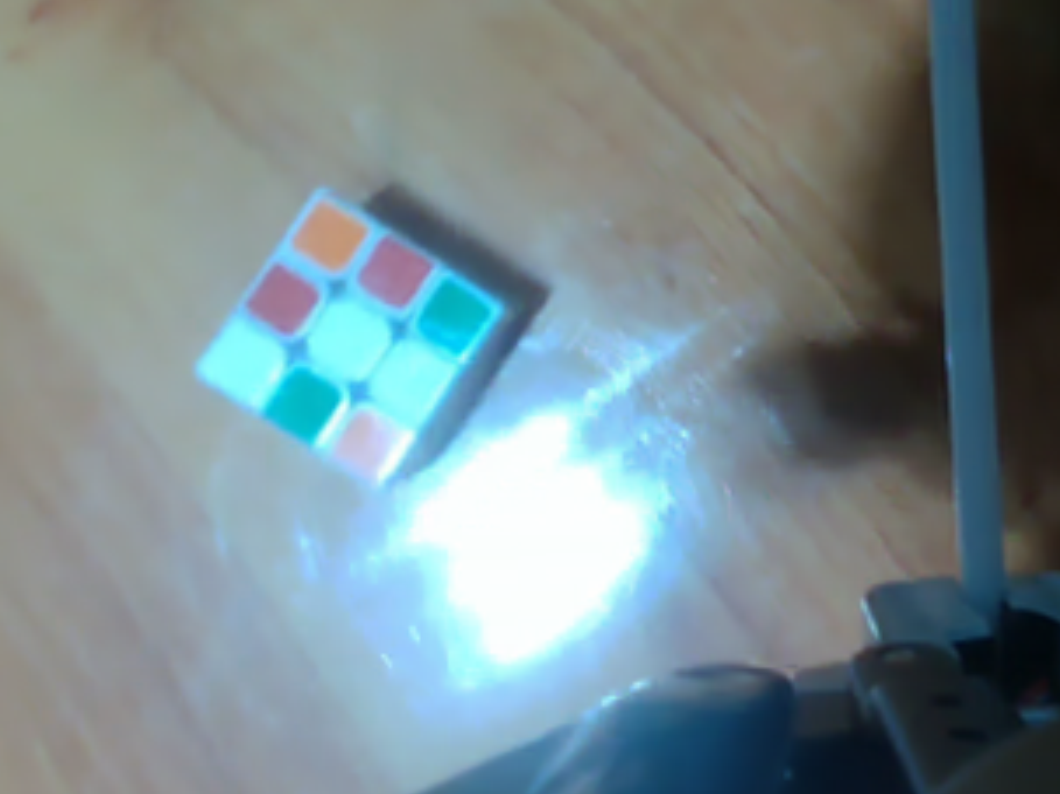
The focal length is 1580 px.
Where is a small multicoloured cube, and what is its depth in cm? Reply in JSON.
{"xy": [355, 348], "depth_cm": 38.5}
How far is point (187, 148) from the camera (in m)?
0.443
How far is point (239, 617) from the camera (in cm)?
43.6
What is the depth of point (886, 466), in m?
0.440
